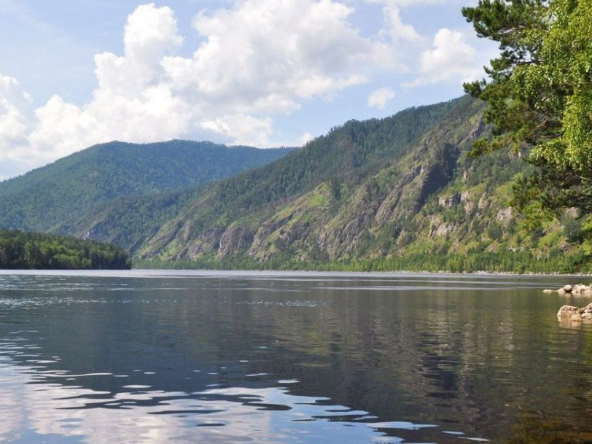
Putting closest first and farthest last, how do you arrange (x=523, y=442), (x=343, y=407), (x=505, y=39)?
(x=523, y=442)
(x=343, y=407)
(x=505, y=39)

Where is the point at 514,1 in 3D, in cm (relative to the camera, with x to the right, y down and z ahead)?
(1657, -1678, 5849)

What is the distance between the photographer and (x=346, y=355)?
38.1 meters

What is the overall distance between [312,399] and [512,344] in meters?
21.2

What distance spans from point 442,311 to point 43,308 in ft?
128

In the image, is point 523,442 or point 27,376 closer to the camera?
point 523,442

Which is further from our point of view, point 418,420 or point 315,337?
point 315,337

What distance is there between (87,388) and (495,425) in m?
14.4

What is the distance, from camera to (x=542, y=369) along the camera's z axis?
33027 mm

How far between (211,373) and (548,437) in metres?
15.5

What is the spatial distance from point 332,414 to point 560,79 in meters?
32.0

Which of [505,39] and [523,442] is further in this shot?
[505,39]

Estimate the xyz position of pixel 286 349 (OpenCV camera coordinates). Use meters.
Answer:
(-0.53, 6.78, 40.56)

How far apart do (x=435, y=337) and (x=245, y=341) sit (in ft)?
39.0

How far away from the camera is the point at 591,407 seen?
24079 millimetres

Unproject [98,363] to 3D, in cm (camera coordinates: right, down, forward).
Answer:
(-902, 644, 3451)

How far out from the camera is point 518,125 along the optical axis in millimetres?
58780

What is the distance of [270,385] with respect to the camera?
28.7 meters

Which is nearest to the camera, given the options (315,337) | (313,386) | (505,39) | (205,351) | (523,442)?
(523,442)

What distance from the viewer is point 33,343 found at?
42.4 metres

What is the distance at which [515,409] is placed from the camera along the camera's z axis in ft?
78.3

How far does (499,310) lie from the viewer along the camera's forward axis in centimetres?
7716

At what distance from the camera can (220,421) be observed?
72.0 ft
